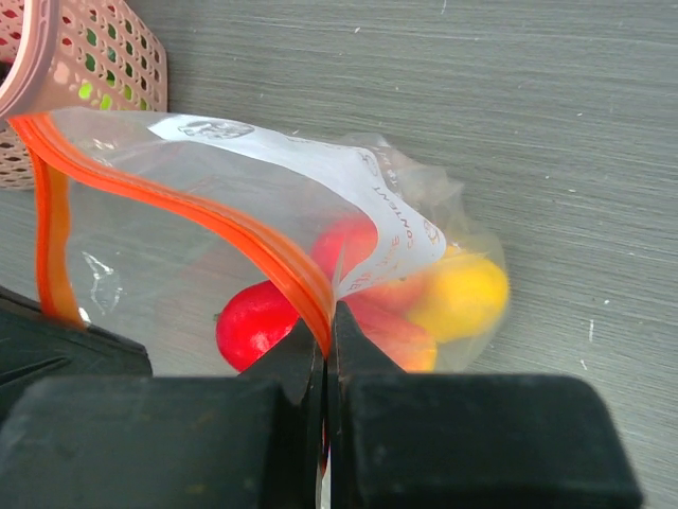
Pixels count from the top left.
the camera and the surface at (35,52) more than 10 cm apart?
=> yes
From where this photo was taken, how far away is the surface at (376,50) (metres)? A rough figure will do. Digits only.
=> 0.39
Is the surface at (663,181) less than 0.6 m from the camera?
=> yes
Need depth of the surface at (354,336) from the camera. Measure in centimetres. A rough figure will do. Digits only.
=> 11
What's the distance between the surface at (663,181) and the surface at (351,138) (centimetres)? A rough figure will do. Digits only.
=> 25
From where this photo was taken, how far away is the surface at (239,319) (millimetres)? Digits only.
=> 217
